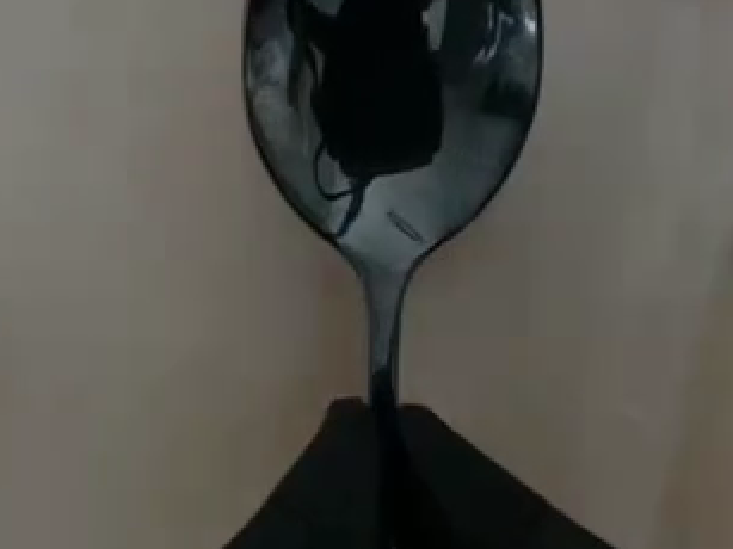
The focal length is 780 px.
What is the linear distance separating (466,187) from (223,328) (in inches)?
1.86

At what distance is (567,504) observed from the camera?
0.120 m

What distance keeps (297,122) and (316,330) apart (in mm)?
36

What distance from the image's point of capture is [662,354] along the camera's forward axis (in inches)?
4.74

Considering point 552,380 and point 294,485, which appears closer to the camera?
point 294,485

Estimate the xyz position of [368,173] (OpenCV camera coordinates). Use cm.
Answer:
(0.0, -1.3, 10.4)

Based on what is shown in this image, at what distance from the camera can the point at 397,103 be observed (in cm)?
10.2

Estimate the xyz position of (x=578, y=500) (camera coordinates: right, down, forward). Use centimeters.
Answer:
(3.3, 3.5, 12.0)

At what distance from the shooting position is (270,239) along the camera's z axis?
4.96 inches

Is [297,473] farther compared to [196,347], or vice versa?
[196,347]

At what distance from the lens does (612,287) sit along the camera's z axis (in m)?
0.121

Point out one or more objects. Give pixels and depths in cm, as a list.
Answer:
- black spoon (385, 56): 10.2 cm

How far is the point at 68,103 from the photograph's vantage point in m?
0.130

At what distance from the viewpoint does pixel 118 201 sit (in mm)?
128

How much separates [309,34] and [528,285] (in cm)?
5.1

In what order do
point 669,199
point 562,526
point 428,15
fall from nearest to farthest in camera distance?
point 562,526
point 428,15
point 669,199

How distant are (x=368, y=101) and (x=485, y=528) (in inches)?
2.24

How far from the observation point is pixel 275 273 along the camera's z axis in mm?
126
